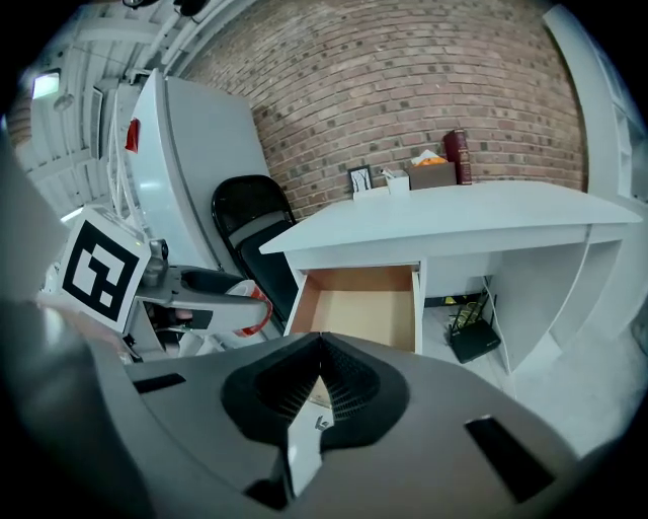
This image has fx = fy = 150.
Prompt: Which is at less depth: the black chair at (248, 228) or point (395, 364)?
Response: point (395, 364)

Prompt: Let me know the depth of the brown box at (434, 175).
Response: ~50 centimeters

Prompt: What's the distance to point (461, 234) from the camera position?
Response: ~23 centimeters

